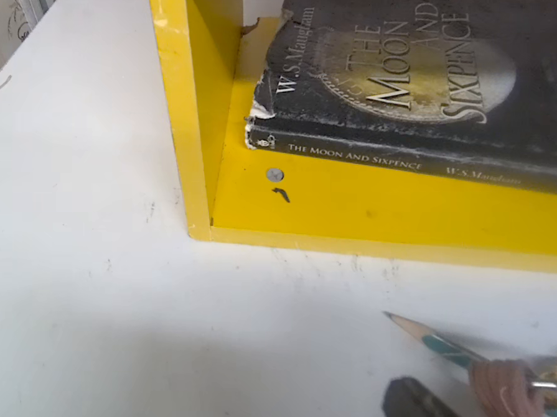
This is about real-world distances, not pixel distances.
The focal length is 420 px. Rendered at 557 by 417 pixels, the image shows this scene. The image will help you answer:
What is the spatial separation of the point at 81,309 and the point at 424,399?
158 mm

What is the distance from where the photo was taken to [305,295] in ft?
0.68

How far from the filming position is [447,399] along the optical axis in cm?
18.8

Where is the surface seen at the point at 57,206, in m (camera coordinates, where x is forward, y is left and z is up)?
(0.227, 0.131, 0.000)

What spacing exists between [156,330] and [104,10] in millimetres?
306

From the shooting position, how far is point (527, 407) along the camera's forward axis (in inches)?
6.38

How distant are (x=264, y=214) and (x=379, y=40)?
142 millimetres

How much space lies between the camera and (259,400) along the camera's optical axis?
0.18 m

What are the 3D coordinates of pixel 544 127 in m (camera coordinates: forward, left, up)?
(0.239, -0.127, 0.039)

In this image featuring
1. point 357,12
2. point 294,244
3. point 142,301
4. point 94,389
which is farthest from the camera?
point 357,12

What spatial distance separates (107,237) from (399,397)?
166mm

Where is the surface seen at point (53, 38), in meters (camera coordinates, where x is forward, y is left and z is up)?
(0.335, 0.203, 0.145)

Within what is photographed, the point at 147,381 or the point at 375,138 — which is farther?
the point at 375,138

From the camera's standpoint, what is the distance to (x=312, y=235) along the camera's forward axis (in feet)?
0.71

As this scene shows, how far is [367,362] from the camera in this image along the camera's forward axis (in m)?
0.19

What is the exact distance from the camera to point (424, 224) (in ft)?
0.73

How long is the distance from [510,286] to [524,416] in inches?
2.75

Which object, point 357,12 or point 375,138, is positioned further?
point 357,12

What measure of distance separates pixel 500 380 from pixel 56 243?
0.661 ft

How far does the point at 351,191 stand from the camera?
0.760 ft

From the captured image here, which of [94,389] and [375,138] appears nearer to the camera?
[94,389]

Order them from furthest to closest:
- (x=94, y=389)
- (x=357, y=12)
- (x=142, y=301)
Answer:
(x=357, y=12)
(x=142, y=301)
(x=94, y=389)

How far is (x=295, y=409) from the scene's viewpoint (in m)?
0.18
